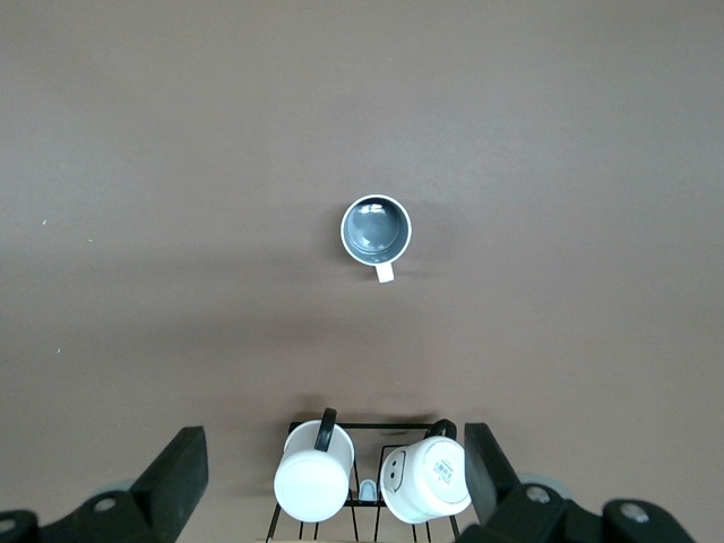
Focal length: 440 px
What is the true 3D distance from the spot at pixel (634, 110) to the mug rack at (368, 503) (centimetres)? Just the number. 65.0
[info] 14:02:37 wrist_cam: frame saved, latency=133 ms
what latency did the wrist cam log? 133 ms
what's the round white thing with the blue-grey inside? a mug
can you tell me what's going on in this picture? a white mug with a blue-grey inside stands on a plain greyish surface, while two white mugs with black handles lie upside down on a black wire rack between the dark gripper fingers.
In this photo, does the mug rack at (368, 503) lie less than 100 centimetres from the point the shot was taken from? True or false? true
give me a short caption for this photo one mug on a bare surface and two more on a black wire rack.
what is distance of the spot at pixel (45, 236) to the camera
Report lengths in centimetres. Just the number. 60.6
